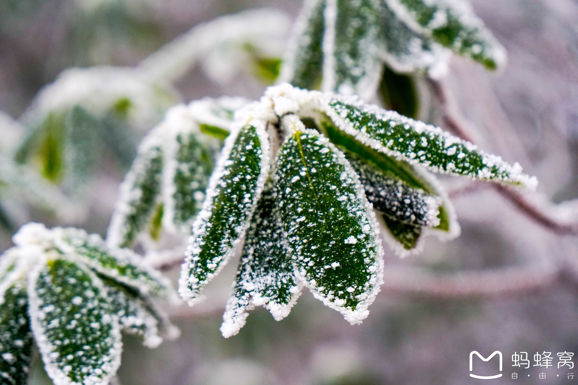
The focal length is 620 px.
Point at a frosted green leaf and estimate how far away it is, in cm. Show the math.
Pixel: (419, 143)
Edges: (328, 108), (534, 184)
Apparent span = sqrt((534 - 328)^2 + (184 - 108)^2) = 220 px
True span ≈ 6.8 cm
Distance from the camera = focal length * true span / apparent span = 620 * 6.8 / 220 = 19.2 cm
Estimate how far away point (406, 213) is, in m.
0.208
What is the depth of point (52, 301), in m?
0.220
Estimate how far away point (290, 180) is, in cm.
19.4
